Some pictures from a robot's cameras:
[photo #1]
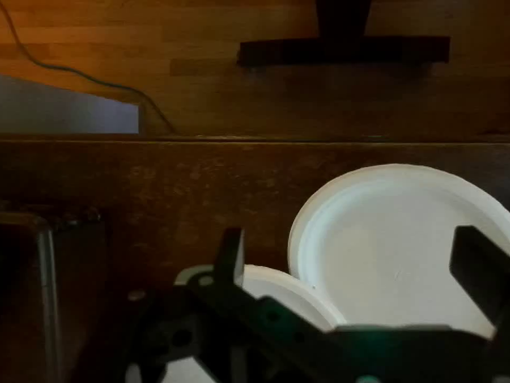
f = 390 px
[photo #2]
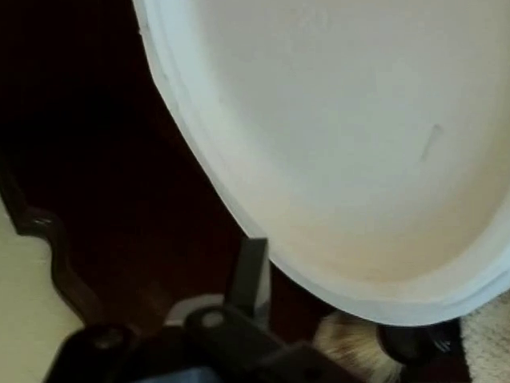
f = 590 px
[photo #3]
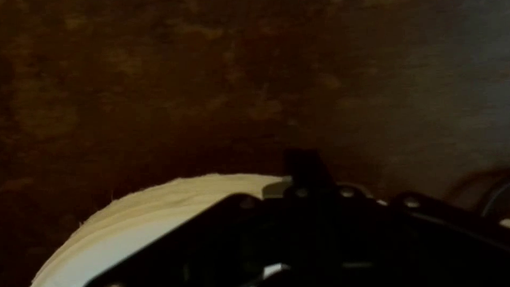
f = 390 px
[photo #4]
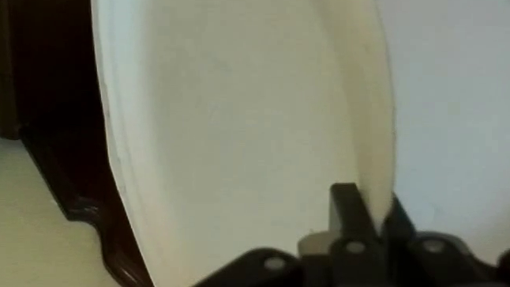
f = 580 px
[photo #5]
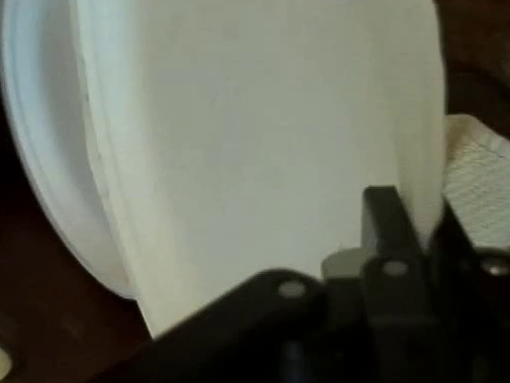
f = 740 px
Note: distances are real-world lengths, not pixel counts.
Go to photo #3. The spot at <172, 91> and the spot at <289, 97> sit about 58 mm from each other.
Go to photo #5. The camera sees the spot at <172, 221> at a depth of 308 mm.
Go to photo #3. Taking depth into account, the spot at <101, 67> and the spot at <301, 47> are 96 mm apart.
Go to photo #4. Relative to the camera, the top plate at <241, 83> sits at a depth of 247 mm.
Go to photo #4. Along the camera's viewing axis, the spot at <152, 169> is 310 mm out.
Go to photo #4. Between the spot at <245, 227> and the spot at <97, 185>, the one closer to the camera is the spot at <245, 227>.
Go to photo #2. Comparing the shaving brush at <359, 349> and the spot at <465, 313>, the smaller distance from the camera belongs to the spot at <465, 313>.
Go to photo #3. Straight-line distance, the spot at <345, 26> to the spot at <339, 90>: 30 mm.
